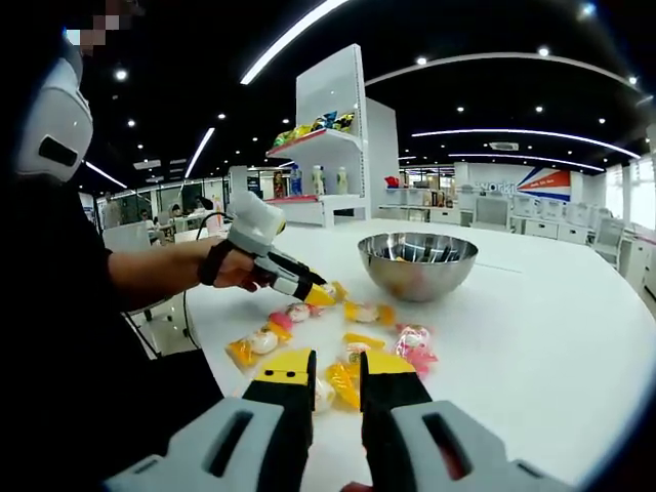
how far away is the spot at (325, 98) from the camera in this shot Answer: Roughly 134.9cm.
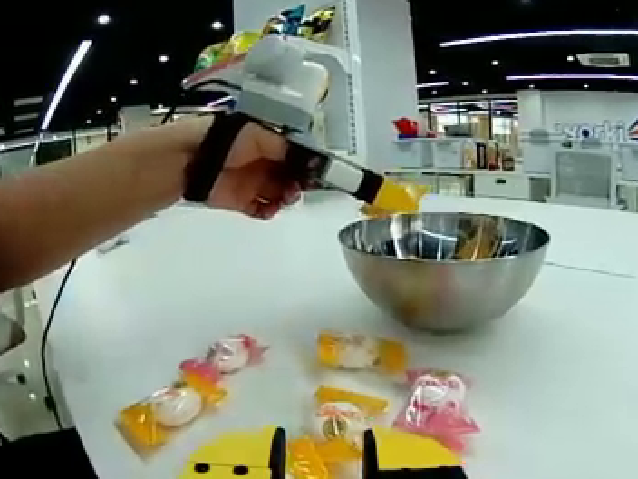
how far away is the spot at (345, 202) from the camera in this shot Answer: Roughly 120.9cm.
